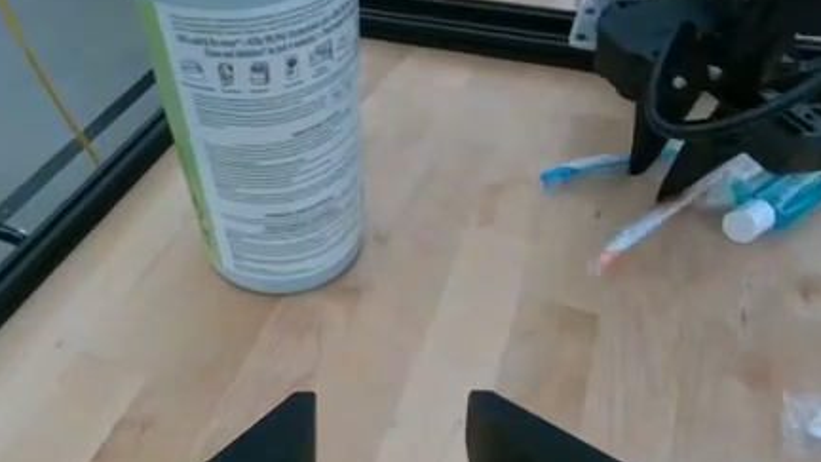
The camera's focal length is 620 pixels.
Q1. Is the gripper more to the left than the white container at 248,16 is?
A1. no

Q2. What is the remaining forward travel for the fingers to reach the white container at 248,16?
A2. approx. 18.7 cm

Q3. What is the up/down distance the TCP must travel in the tool frame to align with the white container at 248,16?
A3. up 8.1 cm

